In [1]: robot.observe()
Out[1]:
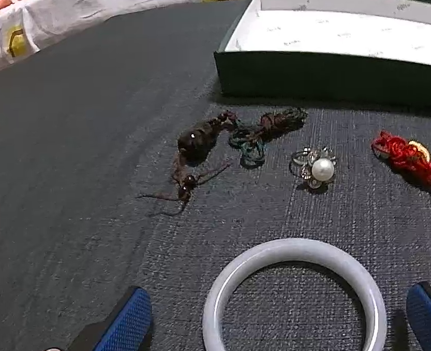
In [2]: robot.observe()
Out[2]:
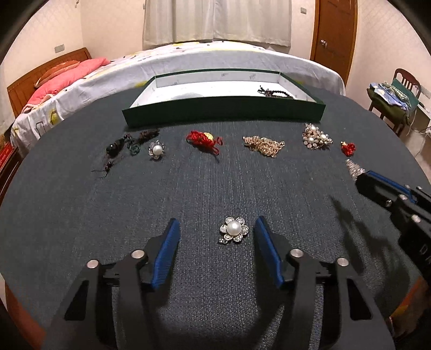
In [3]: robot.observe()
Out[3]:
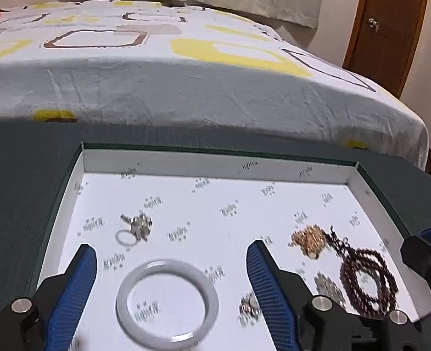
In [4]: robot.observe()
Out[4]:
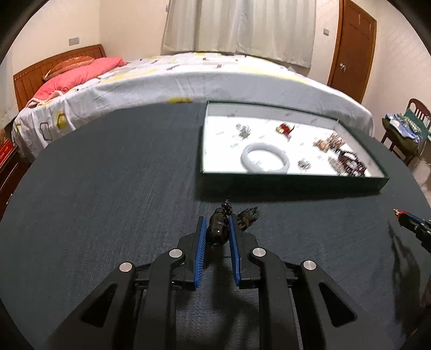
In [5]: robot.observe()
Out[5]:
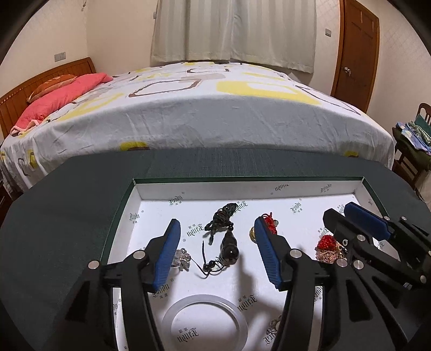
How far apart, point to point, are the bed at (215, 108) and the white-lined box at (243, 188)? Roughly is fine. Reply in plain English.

The real-world distance between the bed at (215, 108) and the white-lined box at (243, 188) is approximately 0.20 metres.

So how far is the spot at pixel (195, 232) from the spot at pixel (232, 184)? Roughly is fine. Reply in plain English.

Straight-line distance, the spot at pixel (195, 232) to the spot at pixel (232, 184): 0.07 metres.

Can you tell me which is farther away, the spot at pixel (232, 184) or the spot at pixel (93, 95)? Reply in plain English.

Looking at the spot at pixel (232, 184) and the spot at pixel (93, 95), the one further back is the spot at pixel (93, 95).

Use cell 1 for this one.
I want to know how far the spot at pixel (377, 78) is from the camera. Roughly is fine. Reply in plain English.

The picture puts the spot at pixel (377, 78) at a depth of 0.18 metres.

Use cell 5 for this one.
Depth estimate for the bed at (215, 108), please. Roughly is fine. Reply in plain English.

The camera is separated from the bed at (215, 108) by 0.31 metres.

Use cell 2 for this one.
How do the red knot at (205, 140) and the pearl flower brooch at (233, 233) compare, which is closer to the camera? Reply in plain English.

Between the pearl flower brooch at (233, 233) and the red knot at (205, 140), the nearer to the camera turns out to be the pearl flower brooch.

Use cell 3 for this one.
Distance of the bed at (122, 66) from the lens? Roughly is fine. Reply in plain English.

The bed at (122, 66) appears at a camera distance of 0.40 metres.

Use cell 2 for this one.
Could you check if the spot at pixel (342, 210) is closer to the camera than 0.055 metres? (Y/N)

N.

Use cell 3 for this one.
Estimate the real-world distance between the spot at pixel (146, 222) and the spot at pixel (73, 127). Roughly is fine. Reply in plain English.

The segment joining the spot at pixel (146, 222) and the spot at pixel (73, 127) has a length of 0.23 metres.

